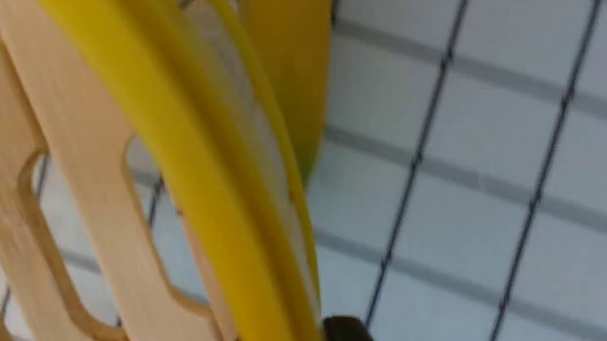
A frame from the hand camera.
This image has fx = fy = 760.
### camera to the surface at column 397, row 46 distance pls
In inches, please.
11.7 inches.

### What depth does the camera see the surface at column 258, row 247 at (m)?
0.073 metres.

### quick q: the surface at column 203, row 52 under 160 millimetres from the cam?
Yes.

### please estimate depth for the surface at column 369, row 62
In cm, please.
29.9 centimetres.

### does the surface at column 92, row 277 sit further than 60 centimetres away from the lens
No.

